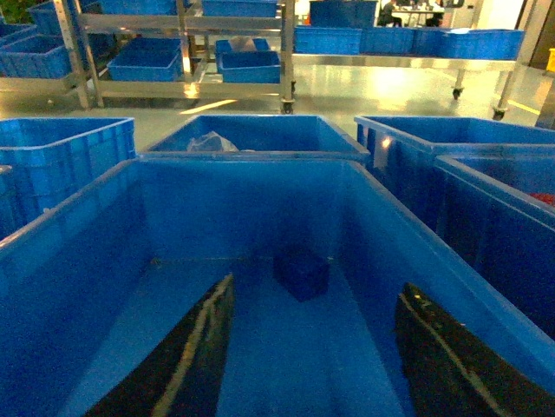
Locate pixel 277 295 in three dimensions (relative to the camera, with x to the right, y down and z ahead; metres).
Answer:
(-0.011, 0.104, 0.457)

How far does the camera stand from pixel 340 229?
20.10 inches

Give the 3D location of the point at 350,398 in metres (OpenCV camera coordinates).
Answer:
(0.061, 0.172, 0.327)

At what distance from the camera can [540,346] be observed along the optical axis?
0.536 ft

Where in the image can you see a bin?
(79,261)

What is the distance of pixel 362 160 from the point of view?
0.524 meters

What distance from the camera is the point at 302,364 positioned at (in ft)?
1.189

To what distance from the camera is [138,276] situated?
47.5 cm

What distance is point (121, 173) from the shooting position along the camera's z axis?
434mm

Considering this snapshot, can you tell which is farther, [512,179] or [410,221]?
[512,179]

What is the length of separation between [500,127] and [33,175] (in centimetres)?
100.3

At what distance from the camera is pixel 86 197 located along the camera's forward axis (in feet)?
1.141

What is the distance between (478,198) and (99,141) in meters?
0.716

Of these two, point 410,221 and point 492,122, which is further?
point 492,122

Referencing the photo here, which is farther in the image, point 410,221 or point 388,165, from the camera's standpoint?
point 388,165

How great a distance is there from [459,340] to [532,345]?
12.6cm

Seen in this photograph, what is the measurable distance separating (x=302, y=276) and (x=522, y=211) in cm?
24.6

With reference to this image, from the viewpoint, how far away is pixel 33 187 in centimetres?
57.0
